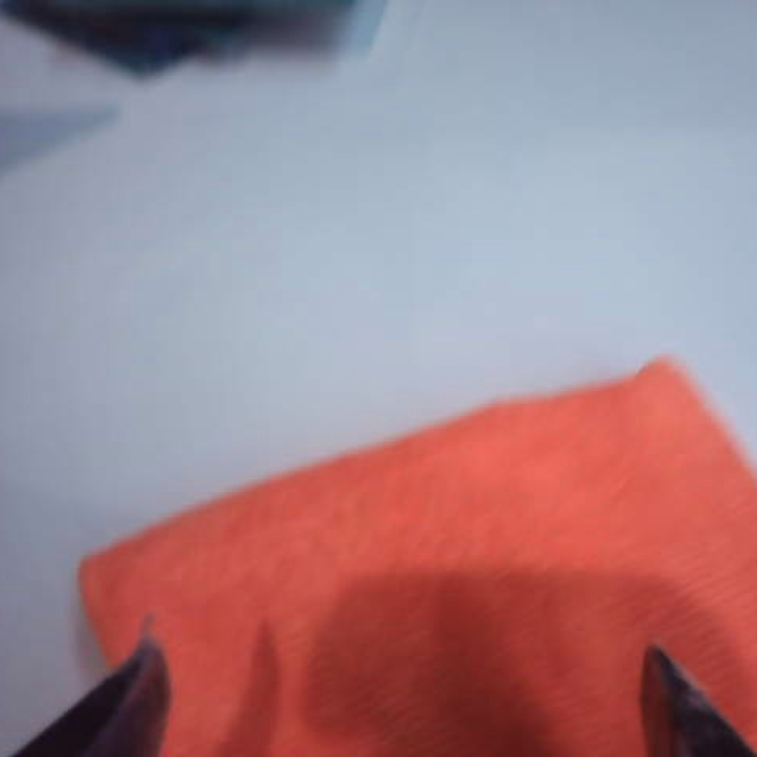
How far do I need to slide sideways to line up with the orange cloth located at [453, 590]?
=> right by 0.5 cm
How far is the orange cloth in front of your fingers, counting only the direction they point?
=> approx. 3.9 cm
